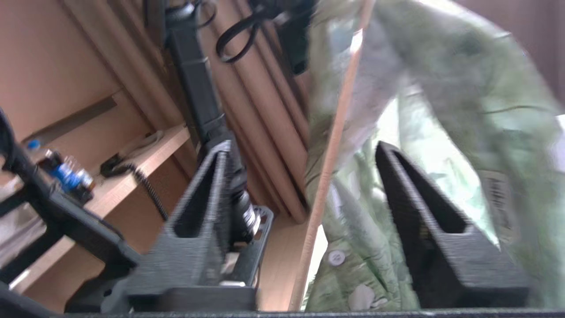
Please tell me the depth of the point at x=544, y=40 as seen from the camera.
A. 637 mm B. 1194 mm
B
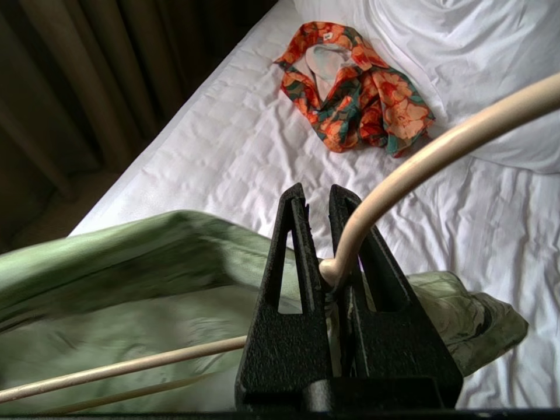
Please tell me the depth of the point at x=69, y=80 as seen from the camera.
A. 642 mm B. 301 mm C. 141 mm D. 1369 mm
D
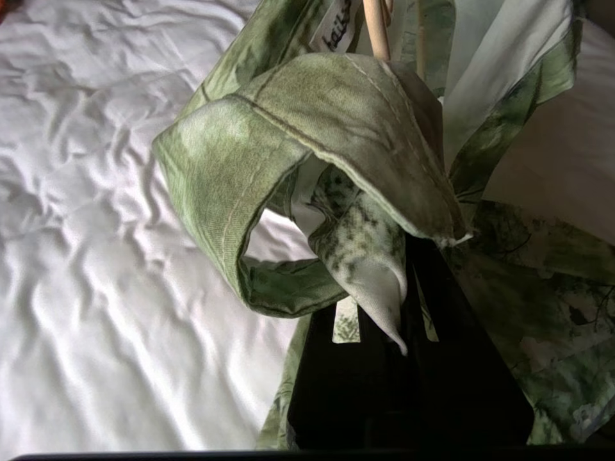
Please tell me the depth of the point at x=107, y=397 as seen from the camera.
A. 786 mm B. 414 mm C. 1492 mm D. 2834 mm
B
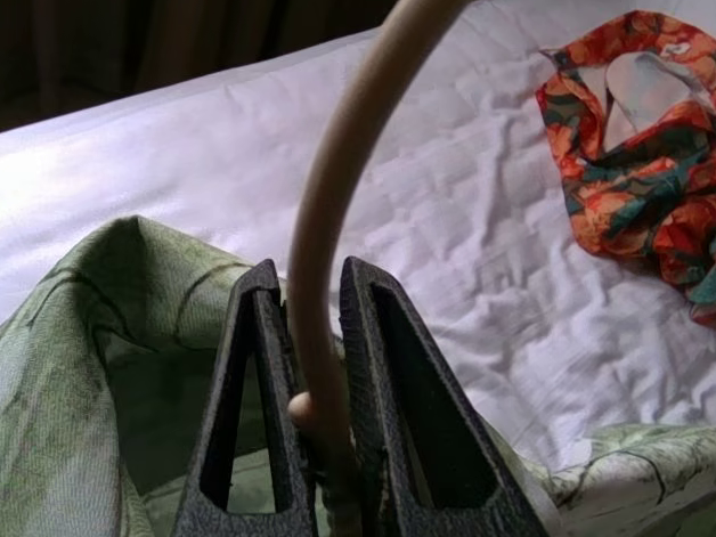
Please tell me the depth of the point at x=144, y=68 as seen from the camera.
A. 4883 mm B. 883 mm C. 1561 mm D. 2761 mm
C
